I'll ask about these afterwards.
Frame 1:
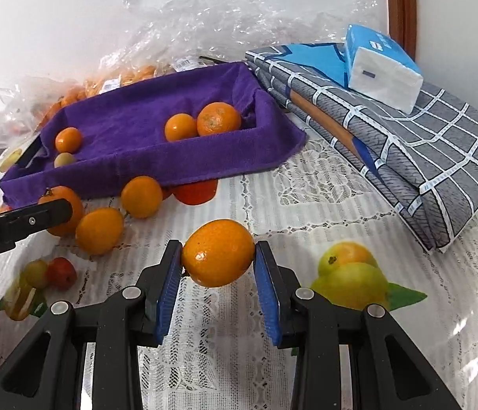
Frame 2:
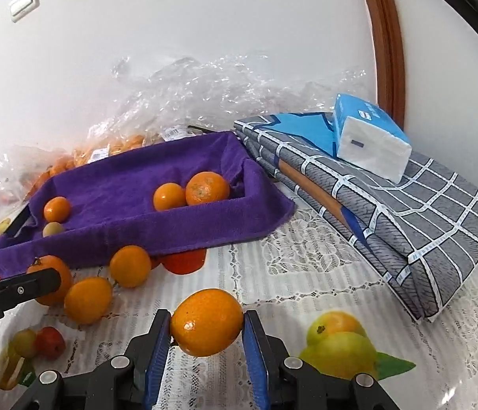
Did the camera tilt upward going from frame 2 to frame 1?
no
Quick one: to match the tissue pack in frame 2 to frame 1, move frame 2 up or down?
up
